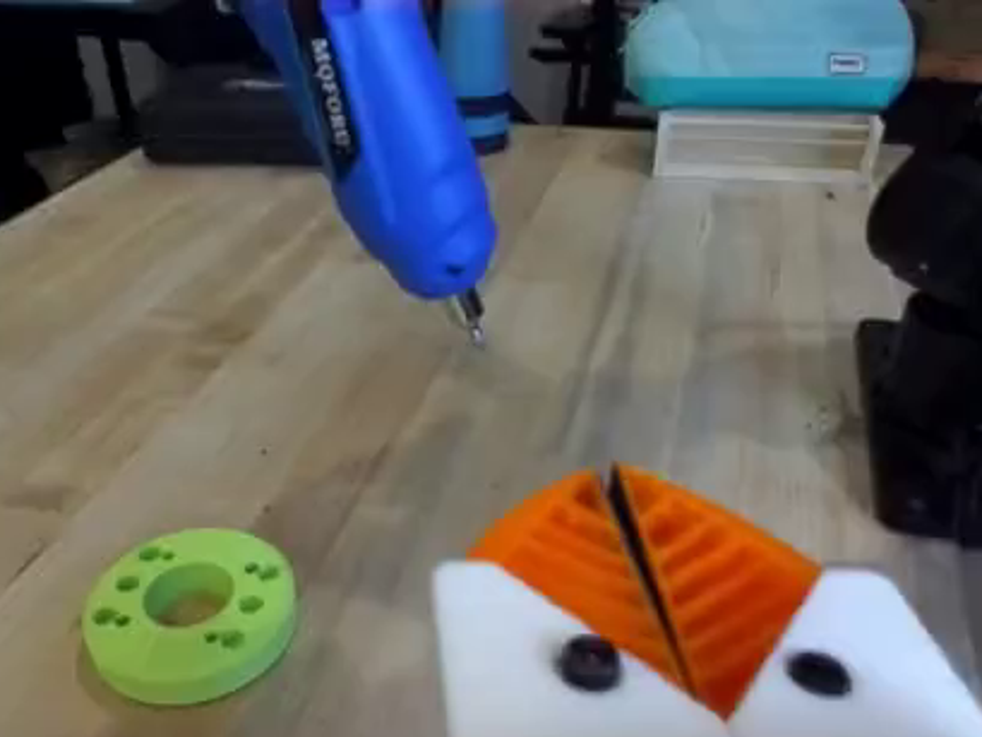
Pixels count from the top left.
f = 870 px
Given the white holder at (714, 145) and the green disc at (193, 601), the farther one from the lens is the white holder.
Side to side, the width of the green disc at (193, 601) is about 84mm.
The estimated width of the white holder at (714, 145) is 55mm.
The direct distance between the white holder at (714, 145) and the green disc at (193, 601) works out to 638mm.
